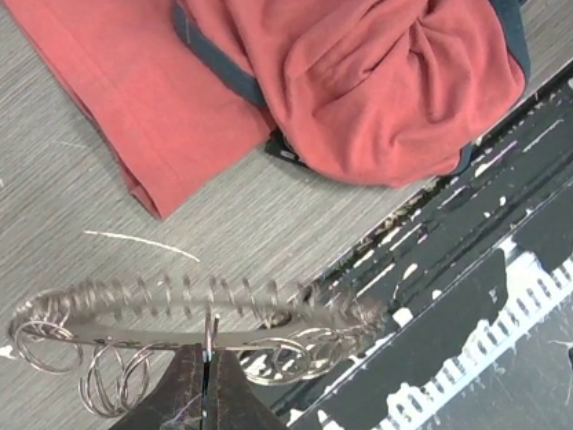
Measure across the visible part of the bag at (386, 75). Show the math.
Physical size ≈ 20.4 cm
Edges: (216, 75), (529, 75)
Size in pixels = 529 − 216 = 313 px
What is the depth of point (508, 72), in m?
0.339
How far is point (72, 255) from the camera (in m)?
0.359
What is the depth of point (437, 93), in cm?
33.1
